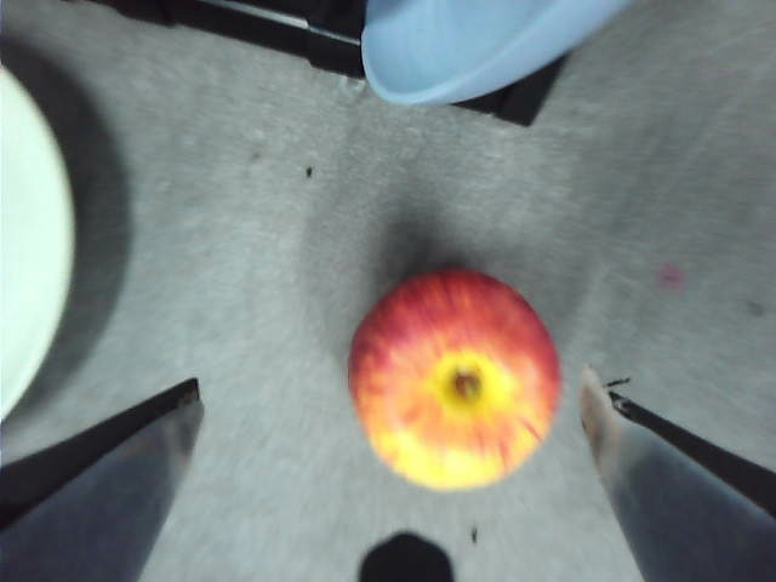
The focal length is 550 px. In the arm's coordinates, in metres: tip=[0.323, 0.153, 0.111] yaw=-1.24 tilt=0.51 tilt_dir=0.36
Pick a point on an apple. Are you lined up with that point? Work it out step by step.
Apple: pixel (454, 375)
Spot straight below the gripper: (398, 388)
Offset right in the picture ≈ 0.017 m
Offset up in the picture ≈ 0.004 m
Picture right, in the arm's axes = (cos(yaw), sin(yaw)) = (cos(-1.24), sin(-1.24)) = (0.325, -0.946)
Picture up, in the arm's axes = (-sin(yaw), cos(yaw)) = (0.946, 0.325)
Move = offset right × picture right + offset up × picture up = 0.017 × (0.325, -0.946) + 0.004 × (0.946, 0.325) = (0.009, -0.015) m
Target = tip + move = (0.323, 0.153) + (0.009, -0.015) = (0.332, 0.138) m
Distance to move = √(0.009² + (-0.015)²) = 0.017 m
Lined up (within 0.02 m)? 0.017 < 0.02, so yes
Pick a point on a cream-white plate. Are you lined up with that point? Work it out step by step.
Cream-white plate: pixel (39, 237)
Spot straight below the gripper: (398, 388)
Offset right in the picture ≈ -0.148 m
Offset up in the picture ≈ 0.057 m
Picture right, in the arm's axes = (cos(yaw), sin(yaw)) = (cos(-1.24), sin(-1.24)) = (0.325, -0.946)
Picture up, in the arm's axes = (-sin(yaw), cos(yaw)) = (0.946, 0.325)
Move = offset right × picture right + offset up × picture up = -0.148 × (0.325, -0.946) + 0.057 × (0.946, 0.325) = (0.006, 0.159) m
Target = tip + move = (0.323, 0.153) + (0.006, 0.159) = (0.329, 0.312) m
Distance to move = √(0.006² + 0.159²) = 0.159 m
Lined up (within 0.02 m)? 0.159 ≥ 0.02, so no
